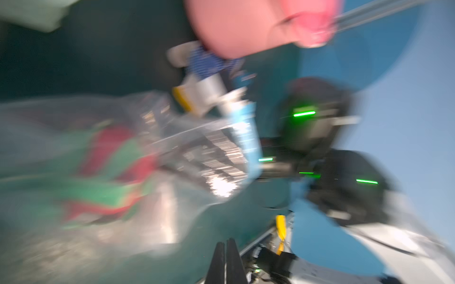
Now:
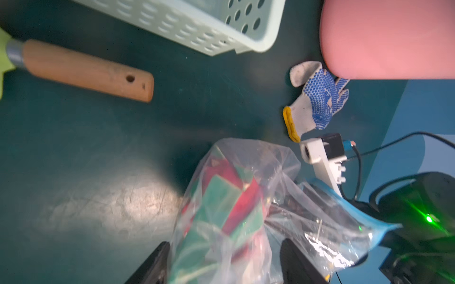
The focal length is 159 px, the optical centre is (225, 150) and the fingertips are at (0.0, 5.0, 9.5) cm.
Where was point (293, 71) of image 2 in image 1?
[172, 53]
